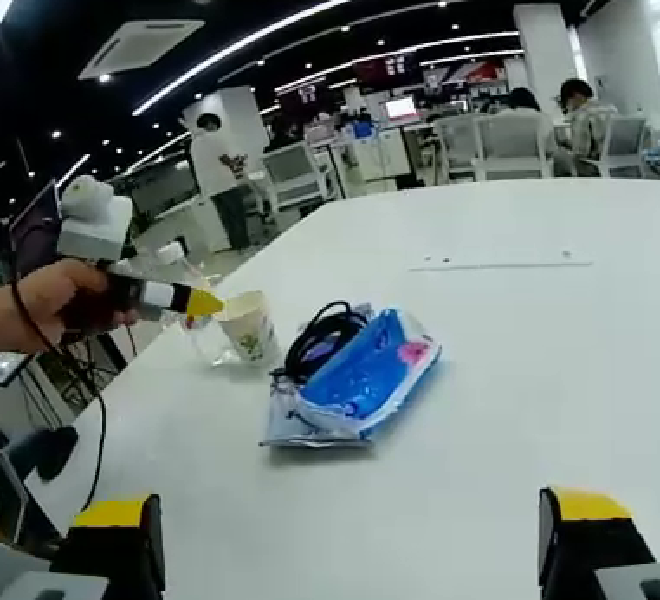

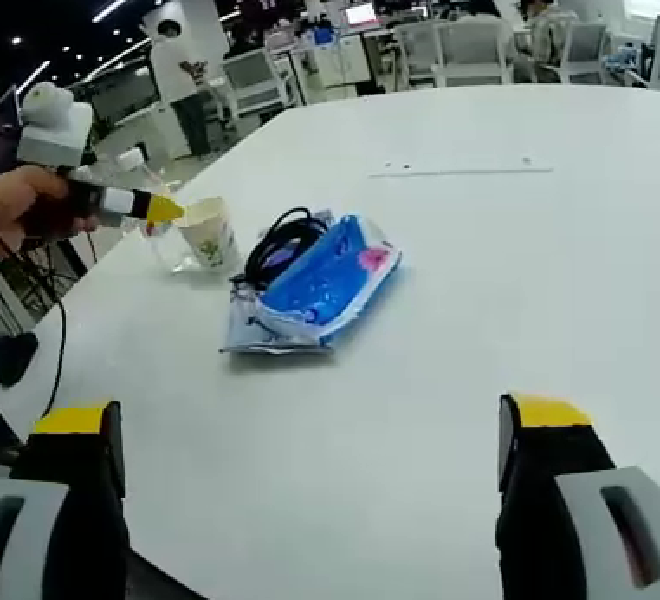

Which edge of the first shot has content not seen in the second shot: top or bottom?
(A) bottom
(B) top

(B) top

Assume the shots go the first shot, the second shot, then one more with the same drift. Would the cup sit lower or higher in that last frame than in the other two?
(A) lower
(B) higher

(B) higher

